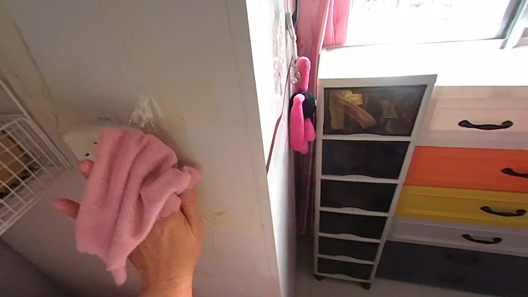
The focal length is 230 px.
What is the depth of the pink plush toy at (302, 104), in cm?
56.7
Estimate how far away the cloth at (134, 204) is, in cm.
21.9
